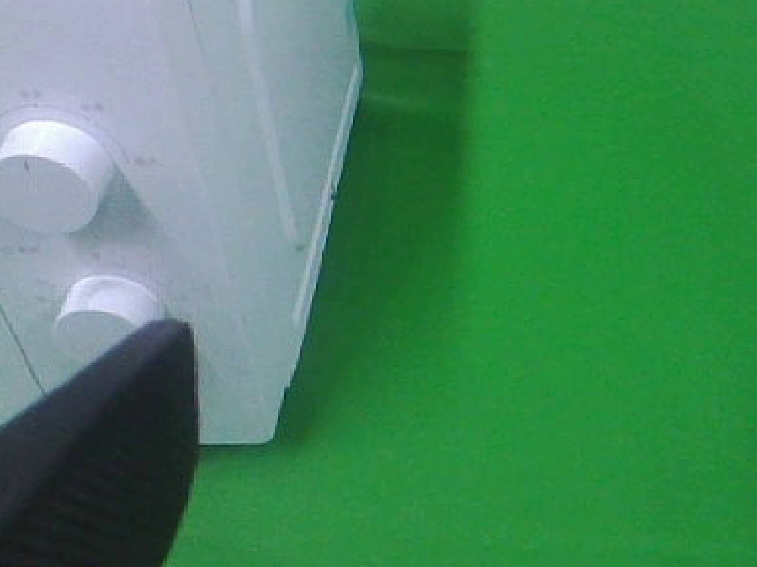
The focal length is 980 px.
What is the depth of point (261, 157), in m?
0.408
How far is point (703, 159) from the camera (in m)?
0.584
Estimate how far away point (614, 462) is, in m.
0.437
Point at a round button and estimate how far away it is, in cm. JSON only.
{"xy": [46, 181], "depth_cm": 31.8}
